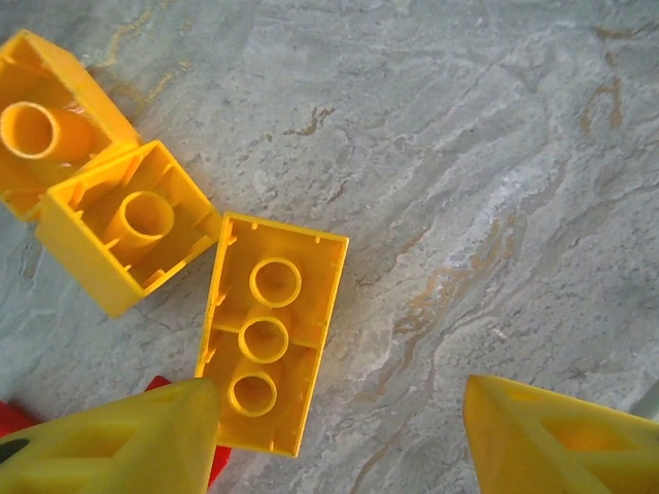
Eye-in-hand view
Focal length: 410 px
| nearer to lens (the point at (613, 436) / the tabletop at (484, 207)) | The point at (613, 436). |
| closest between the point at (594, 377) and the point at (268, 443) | The point at (268, 443). |
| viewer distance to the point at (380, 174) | 0.123 m. |
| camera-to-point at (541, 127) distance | 0.123 m. |
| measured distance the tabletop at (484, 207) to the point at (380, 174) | 0.035 m. |
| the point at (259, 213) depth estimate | 0.123 m. |
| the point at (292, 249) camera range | 0.105 m. |
